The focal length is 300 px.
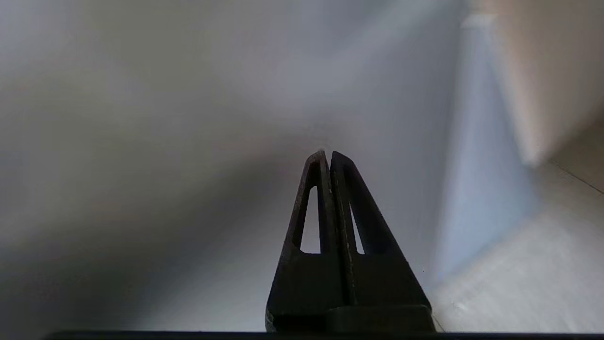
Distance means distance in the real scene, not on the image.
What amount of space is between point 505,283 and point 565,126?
0.49m

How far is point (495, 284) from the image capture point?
950 millimetres

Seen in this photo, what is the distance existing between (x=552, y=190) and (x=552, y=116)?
333 mm

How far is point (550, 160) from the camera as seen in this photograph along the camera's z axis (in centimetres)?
98.9

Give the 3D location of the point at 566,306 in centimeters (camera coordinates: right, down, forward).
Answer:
(72.2, 37.3, 83.2)

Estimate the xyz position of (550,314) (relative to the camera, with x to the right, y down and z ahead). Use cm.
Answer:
(69.0, 40.2, 84.5)

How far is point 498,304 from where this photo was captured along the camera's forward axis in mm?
926

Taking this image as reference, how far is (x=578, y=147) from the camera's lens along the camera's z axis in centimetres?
95.9

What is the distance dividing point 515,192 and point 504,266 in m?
0.33

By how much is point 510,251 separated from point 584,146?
40.6 cm

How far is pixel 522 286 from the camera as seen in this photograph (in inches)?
35.70

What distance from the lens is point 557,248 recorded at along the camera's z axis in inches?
35.03

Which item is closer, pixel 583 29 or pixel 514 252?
pixel 583 29

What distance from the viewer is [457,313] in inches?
38.62

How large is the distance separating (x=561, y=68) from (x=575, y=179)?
1.543ft

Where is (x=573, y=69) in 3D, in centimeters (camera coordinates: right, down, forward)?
(59.5, -22.6, 66.9)

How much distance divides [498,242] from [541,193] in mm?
210

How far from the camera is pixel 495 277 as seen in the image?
95.7cm

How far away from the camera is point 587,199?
894 mm
